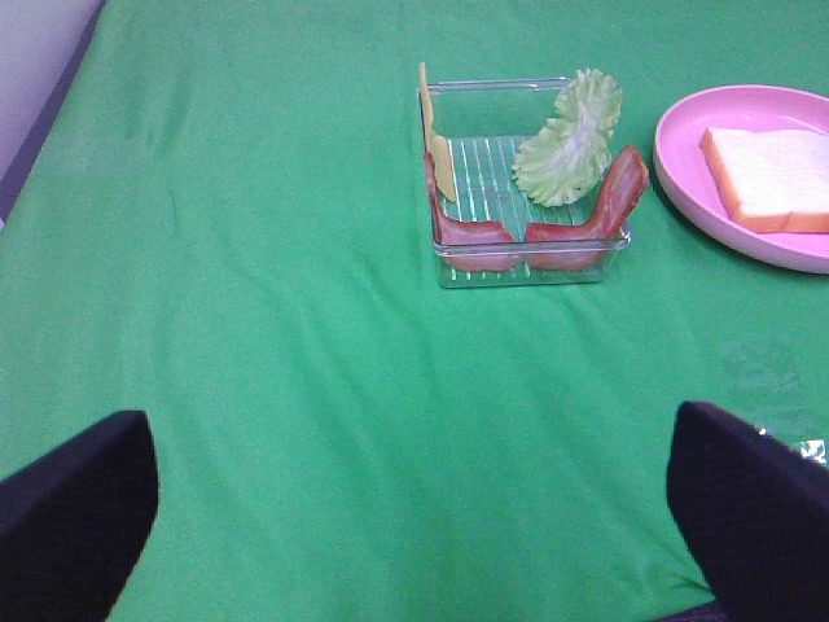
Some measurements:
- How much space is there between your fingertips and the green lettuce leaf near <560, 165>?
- 414mm
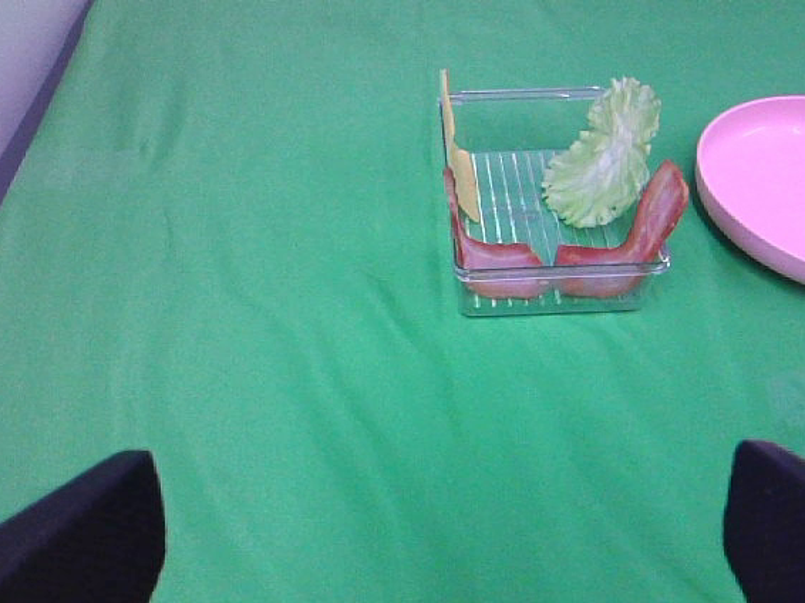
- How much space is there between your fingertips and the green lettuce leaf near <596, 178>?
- 416mm
